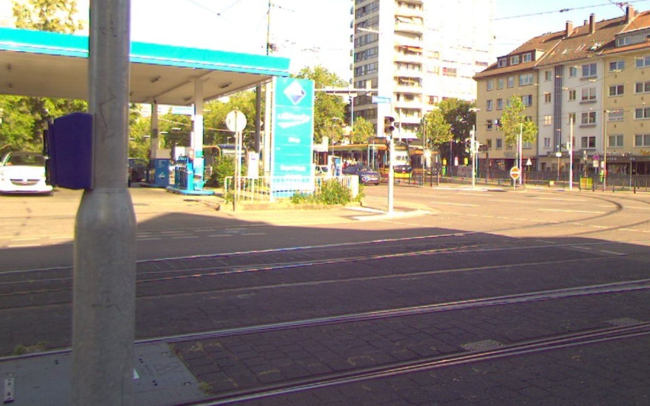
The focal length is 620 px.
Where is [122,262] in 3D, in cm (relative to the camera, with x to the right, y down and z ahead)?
(-259, 73, 840)

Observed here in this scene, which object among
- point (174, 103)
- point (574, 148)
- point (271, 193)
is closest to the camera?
point (271, 193)

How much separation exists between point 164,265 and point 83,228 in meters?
6.47

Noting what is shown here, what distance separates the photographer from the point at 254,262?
8525 millimetres

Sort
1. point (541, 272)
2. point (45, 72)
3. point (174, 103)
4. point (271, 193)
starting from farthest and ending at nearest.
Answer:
point (174, 103) > point (45, 72) > point (271, 193) > point (541, 272)

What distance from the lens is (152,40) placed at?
21948 mm

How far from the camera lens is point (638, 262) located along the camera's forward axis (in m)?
8.41

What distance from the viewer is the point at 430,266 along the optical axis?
26.7 feet

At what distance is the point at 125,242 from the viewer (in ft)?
35.9

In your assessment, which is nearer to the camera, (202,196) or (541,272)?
(541,272)

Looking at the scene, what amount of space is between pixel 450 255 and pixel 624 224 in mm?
6752

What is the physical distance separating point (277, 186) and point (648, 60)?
192ft

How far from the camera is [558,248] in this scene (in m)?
9.70

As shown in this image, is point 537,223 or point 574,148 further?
point 574,148

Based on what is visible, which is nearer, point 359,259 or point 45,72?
point 359,259

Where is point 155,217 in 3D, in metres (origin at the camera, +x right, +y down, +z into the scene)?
(-4.04, 0.32, 15.46)

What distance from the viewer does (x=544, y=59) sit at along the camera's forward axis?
76.0 m

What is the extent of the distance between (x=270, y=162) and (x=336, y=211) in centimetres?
332

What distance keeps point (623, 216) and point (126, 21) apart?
16311mm

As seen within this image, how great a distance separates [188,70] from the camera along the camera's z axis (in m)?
25.4

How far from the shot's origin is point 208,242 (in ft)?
35.1

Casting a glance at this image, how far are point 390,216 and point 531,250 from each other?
707cm

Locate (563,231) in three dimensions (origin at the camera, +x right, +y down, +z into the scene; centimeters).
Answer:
(474, 56, 1211)
